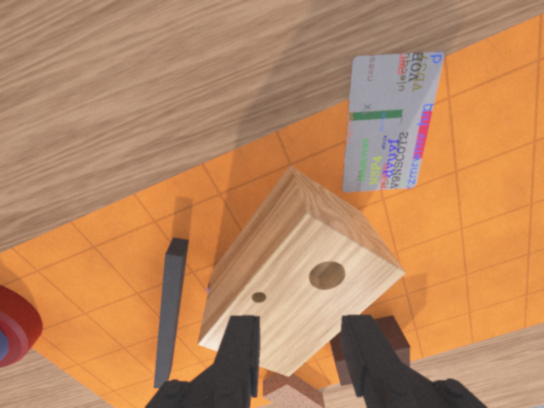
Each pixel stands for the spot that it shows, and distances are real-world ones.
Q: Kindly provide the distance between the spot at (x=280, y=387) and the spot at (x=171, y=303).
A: 0.156 metres
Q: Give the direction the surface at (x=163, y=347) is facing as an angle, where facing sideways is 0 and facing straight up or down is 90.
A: 90 deg
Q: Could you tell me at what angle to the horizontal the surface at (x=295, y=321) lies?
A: 0 deg
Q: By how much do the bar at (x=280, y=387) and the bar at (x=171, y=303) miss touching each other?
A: 0.098 metres
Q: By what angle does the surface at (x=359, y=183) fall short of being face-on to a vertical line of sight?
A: 0 deg
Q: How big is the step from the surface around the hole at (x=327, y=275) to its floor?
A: 0.010 metres
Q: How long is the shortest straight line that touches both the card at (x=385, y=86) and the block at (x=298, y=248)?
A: 0.005 metres
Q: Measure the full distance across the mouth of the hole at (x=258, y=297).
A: 0.008 metres
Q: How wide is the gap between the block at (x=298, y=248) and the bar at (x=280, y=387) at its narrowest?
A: 0.100 metres
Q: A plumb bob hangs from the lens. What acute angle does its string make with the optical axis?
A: 28 deg
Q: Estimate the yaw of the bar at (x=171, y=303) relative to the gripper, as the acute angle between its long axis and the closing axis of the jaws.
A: 75 deg
